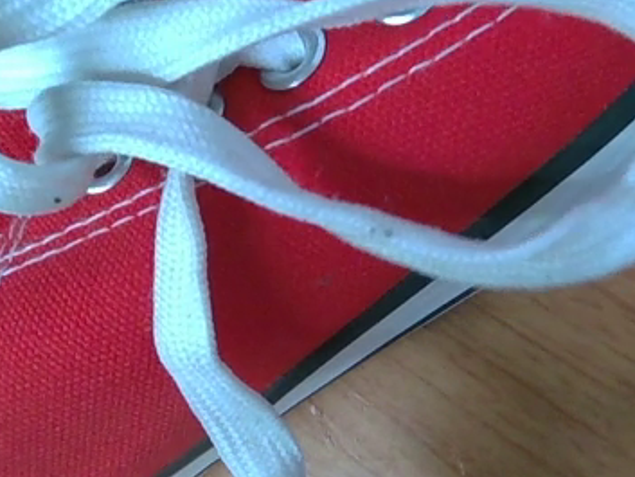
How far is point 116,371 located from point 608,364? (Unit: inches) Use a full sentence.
distance from point 116,371 to point 608,364 is roughly 3.1 inches

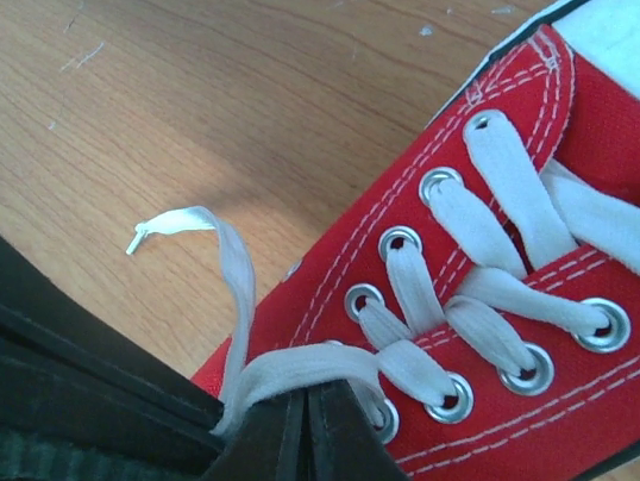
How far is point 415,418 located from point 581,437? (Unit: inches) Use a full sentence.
distance from point 415,418 to point 581,437 is roughly 1.2 inches

